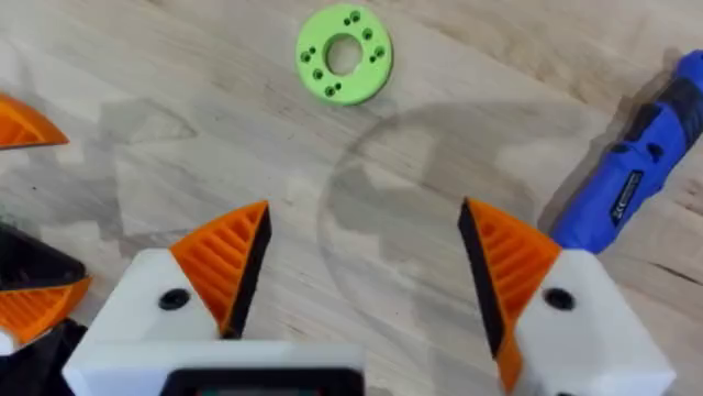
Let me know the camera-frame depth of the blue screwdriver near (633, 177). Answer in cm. About 34.2 centimetres.
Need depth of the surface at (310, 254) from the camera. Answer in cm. About 42.5 centimetres.
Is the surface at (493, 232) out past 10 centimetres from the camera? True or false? True.
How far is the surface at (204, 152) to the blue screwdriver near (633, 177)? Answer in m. About 0.402 metres.
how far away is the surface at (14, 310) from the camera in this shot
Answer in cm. About 26.1 centimetres.
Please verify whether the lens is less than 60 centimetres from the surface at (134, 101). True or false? True.
